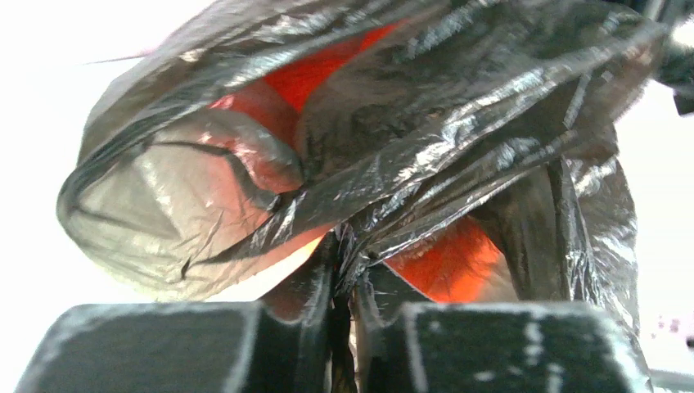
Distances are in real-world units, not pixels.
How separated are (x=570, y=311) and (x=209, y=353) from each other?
3.4cm

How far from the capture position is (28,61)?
22.01 inches

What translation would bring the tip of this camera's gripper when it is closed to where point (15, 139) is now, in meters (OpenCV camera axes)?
(-0.516, -0.109, 0.393)

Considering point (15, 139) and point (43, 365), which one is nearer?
point (43, 365)

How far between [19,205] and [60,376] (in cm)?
66.7

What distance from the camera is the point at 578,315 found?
0.109ft

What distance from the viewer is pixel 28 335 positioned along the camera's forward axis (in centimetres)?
46.4

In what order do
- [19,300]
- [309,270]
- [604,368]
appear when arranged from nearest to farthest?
1. [604,368]
2. [309,270]
3. [19,300]

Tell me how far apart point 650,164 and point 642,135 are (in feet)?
0.19

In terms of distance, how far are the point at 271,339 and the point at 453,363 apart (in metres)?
0.02

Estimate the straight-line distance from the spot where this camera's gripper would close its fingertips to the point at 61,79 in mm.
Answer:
700

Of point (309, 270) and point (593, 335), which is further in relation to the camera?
point (309, 270)

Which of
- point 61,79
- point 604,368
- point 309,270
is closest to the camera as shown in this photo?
point 604,368

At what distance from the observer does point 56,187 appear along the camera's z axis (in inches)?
21.10

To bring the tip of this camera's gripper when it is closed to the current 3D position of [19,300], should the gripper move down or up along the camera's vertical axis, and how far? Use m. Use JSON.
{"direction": "down", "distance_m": 0.121}

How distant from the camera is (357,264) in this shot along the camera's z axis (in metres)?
0.10

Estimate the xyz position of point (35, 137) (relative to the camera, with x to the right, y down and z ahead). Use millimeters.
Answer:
(-497, -97, 552)

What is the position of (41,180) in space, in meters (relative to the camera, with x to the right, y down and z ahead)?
(-0.471, -0.027, 0.534)

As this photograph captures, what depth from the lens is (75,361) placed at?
1.21 inches

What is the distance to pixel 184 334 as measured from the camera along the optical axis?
0.03 meters

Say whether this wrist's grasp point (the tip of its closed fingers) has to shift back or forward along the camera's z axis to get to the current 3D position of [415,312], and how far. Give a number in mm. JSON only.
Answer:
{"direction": "back", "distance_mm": 116}

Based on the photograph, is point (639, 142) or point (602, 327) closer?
point (602, 327)

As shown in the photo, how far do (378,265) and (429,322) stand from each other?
0.240ft

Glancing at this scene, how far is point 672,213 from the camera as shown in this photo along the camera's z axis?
0.64 m

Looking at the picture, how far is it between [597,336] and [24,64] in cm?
79.1

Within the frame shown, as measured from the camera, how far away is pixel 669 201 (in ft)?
2.08

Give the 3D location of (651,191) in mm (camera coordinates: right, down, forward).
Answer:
(568, -13, 653)
